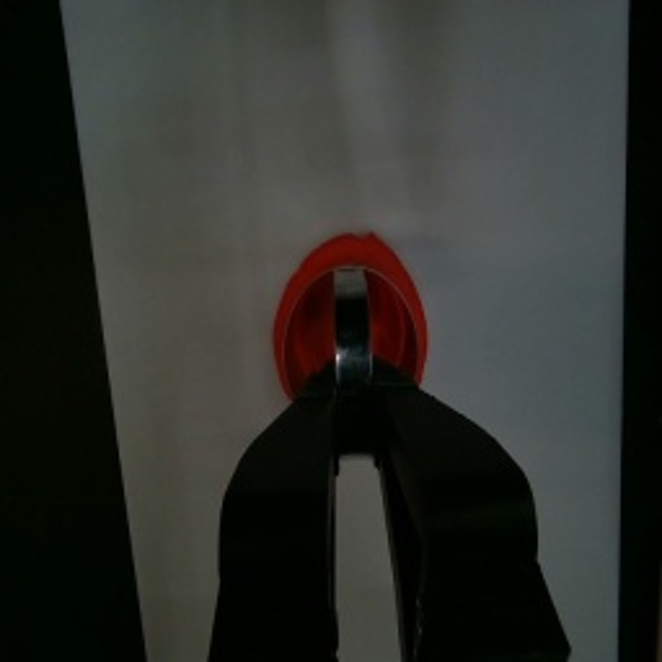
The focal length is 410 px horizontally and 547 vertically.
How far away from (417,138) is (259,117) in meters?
0.08

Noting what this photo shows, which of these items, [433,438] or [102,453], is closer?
[433,438]

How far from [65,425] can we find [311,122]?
191 millimetres

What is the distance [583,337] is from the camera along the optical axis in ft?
0.72

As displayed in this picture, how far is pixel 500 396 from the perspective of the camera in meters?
0.22

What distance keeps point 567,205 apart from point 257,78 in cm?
17.0

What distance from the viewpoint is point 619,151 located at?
207 mm

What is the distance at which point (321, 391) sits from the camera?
114 millimetres

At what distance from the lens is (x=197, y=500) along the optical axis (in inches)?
9.34

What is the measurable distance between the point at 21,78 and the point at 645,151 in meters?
0.33

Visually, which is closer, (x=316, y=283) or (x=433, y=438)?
(x=433, y=438)

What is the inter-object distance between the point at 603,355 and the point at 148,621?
291 mm

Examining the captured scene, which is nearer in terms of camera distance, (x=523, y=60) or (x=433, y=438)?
(x=433, y=438)

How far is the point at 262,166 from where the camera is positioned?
21.4 centimetres

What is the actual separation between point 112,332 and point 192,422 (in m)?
0.06

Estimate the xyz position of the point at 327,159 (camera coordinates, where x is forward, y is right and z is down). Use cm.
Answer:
(21.2, -0.2, -6.8)

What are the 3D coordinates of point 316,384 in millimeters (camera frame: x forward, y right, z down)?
(120, -4, 12)

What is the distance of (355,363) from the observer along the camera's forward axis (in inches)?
4.25

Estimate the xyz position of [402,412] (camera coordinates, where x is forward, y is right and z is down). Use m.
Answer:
(0.100, 0.018, 0.015)

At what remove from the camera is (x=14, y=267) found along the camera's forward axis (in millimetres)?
222

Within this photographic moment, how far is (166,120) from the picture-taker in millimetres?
213
